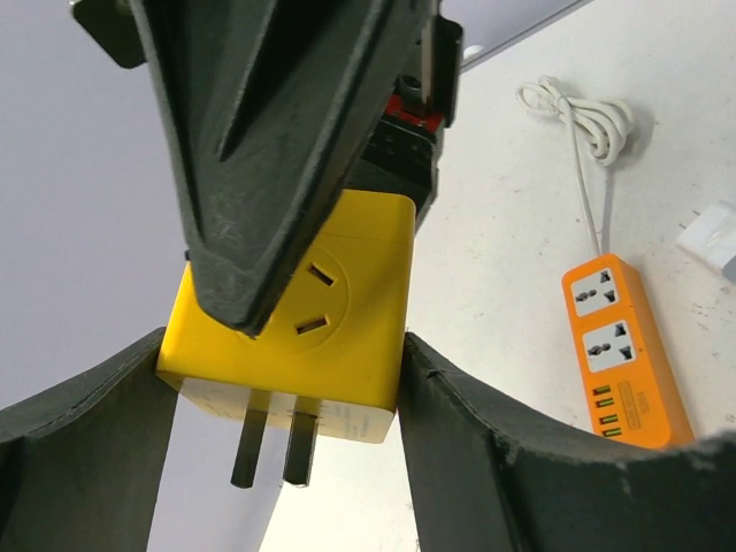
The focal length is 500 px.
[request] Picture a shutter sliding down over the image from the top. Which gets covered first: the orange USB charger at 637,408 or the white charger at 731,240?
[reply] The white charger.
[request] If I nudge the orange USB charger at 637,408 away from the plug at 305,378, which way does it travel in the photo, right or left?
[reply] Right.
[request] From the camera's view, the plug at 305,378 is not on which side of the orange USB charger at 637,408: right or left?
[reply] Right.
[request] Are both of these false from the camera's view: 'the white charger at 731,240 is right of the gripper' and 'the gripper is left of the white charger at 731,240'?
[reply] No.
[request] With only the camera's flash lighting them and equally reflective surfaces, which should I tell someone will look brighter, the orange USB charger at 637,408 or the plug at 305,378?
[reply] The plug.
